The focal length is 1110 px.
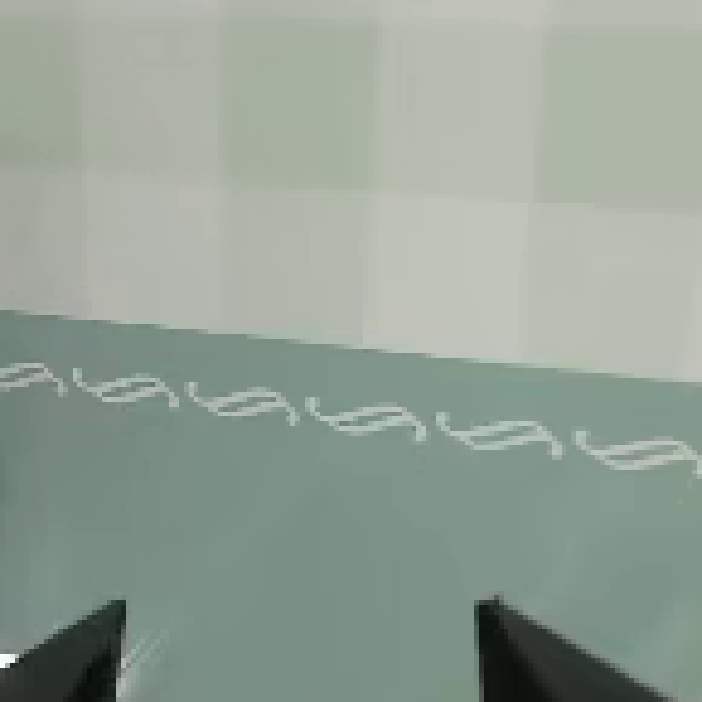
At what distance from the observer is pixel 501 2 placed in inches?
10.54

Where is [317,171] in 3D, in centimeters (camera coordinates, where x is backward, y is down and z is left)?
(-29.1, -4.6, 0.9)

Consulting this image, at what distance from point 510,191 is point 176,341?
103mm

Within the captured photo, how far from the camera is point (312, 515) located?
0.32 meters

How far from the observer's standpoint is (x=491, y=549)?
1.013ft

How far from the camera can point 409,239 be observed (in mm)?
290

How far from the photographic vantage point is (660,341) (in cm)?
28.1

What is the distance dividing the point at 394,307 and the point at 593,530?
0.08 metres

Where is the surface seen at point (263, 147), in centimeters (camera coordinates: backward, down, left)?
(-29.3, -5.3, 2.3)

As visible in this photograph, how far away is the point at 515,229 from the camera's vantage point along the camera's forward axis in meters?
0.28

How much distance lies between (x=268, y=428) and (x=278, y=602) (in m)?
0.06

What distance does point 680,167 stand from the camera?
26.8 cm

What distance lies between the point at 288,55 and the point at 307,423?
0.325 ft

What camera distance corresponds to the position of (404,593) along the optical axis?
319mm

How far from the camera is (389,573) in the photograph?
0.32m

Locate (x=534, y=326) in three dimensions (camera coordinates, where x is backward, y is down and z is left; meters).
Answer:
(-0.288, -0.006, -0.047)

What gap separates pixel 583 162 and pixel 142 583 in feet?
0.60

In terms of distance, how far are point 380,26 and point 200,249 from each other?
7.6 cm
